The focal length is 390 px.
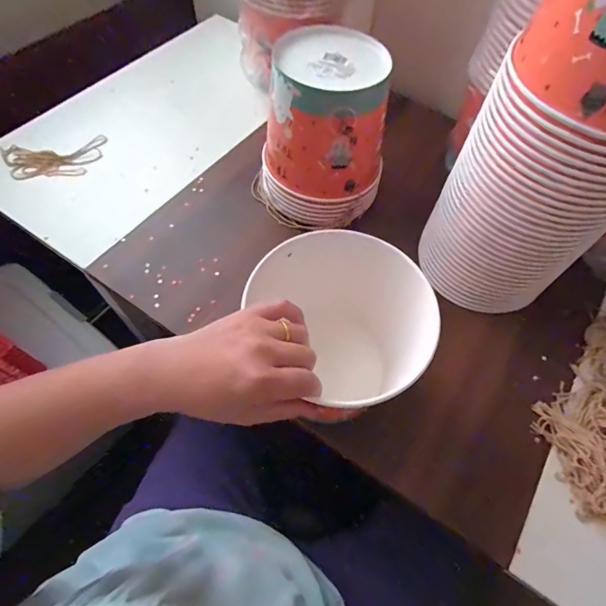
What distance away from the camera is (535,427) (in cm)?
40.5

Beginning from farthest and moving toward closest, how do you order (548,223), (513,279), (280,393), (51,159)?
1. (51,159)
2. (513,279)
3. (548,223)
4. (280,393)

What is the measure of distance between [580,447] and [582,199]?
0.244 m

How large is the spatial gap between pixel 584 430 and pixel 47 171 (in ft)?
2.455

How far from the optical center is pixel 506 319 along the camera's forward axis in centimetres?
47.4

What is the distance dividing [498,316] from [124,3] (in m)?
1.077

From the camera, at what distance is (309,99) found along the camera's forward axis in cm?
41.7

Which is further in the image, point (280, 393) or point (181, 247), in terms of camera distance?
point (181, 247)

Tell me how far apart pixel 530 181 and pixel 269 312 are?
279mm

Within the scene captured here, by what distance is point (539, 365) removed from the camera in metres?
0.444

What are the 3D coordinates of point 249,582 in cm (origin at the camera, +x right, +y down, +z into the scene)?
(-5.6, 29.6, 40.7)

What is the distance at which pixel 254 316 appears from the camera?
296mm

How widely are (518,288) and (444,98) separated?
591 mm

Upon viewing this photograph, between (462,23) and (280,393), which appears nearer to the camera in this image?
(280,393)

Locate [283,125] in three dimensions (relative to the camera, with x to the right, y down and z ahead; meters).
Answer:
(-0.022, -0.202, 0.446)

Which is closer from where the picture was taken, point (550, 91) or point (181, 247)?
point (550, 91)

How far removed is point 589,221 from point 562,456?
0.790 ft

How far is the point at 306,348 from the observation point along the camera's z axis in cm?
29.4

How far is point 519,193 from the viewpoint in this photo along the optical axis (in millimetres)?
376

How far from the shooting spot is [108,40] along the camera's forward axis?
0.955 meters

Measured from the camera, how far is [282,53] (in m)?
0.434

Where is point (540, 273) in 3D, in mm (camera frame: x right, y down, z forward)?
(271, -33, 432)

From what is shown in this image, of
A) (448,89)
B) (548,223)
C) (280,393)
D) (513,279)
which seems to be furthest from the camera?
(448,89)
